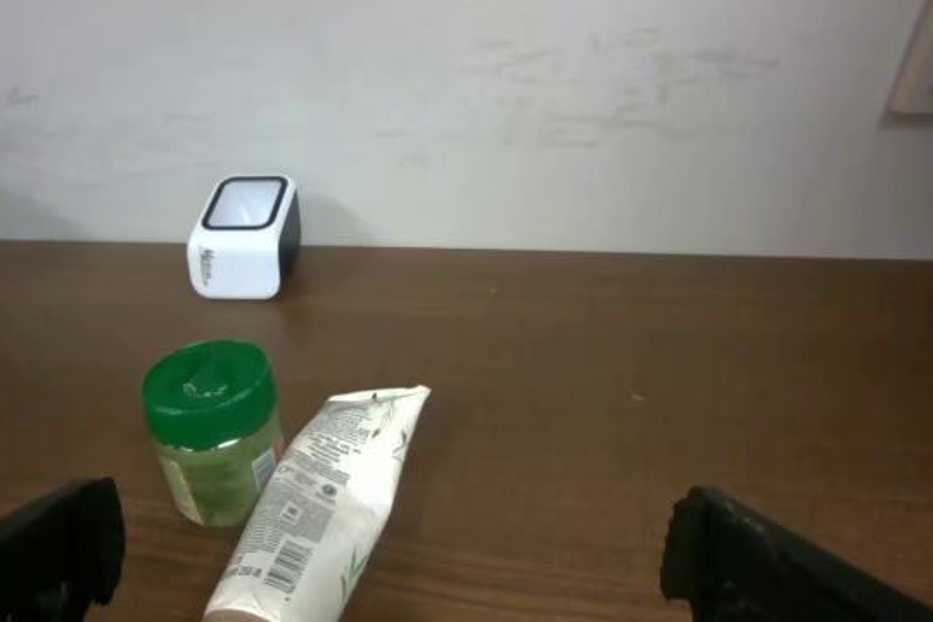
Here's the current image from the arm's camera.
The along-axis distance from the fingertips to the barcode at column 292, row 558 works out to 4 inches.
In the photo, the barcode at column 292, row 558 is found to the left of the gripper.
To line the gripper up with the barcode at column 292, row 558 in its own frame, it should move 2 inches to the left and 5 inches down.
